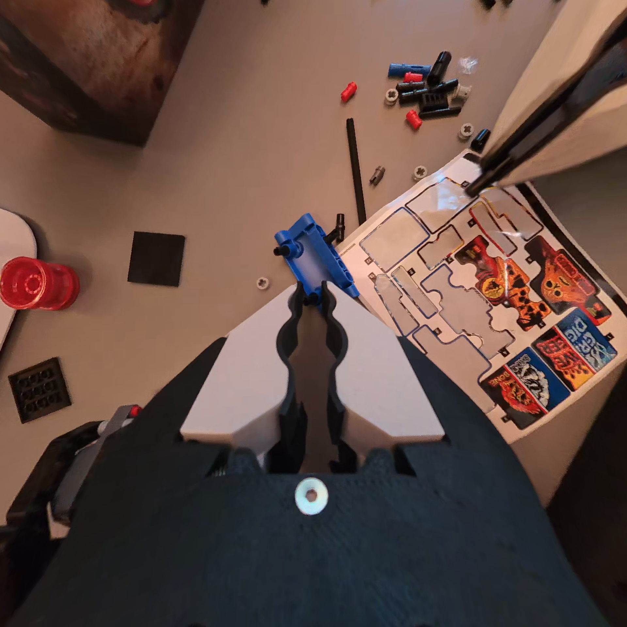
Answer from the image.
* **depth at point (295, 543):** 43 mm
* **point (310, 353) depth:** 157 mm
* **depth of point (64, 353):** 168 mm
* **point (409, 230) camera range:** 150 mm
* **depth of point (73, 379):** 167 mm
